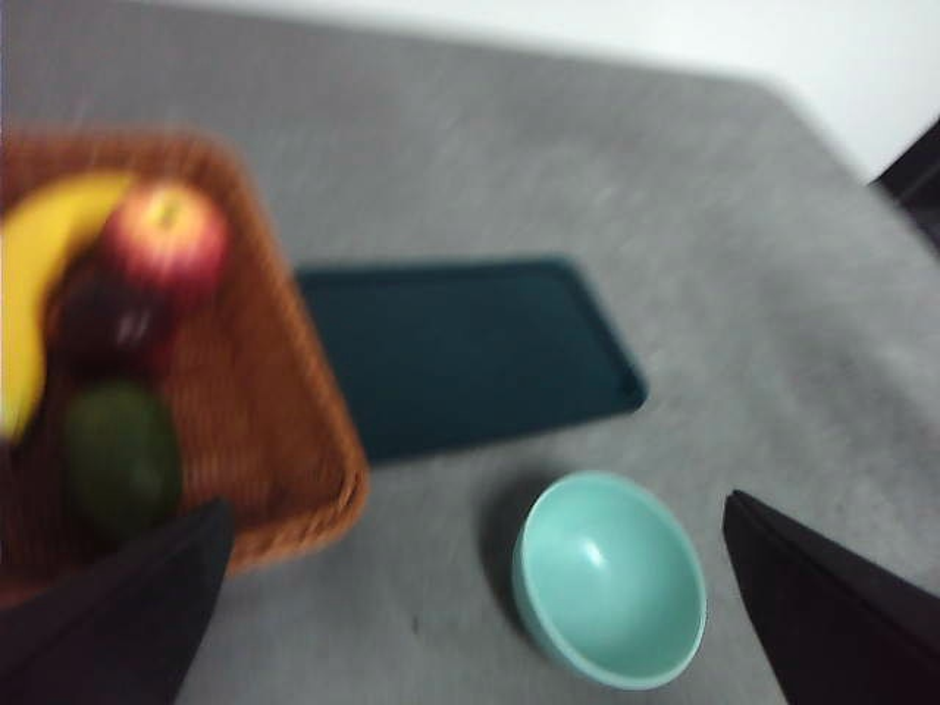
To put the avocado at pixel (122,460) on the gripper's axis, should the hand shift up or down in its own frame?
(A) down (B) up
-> A
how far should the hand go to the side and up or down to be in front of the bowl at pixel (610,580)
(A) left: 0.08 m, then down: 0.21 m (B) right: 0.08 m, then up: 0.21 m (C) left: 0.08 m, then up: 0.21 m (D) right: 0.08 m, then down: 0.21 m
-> D
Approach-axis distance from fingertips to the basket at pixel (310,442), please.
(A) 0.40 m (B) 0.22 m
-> B
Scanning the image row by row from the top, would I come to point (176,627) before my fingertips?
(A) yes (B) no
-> B
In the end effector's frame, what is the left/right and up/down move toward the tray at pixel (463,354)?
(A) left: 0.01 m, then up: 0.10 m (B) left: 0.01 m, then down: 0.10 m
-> B
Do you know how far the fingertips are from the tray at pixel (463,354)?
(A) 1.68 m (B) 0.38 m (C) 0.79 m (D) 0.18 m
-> B
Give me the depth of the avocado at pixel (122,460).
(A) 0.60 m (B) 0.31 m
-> B
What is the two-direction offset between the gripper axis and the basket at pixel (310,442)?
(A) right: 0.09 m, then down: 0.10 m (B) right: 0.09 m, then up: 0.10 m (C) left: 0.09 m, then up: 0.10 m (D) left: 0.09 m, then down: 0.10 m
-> D
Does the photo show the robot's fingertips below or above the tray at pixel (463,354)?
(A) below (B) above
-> A
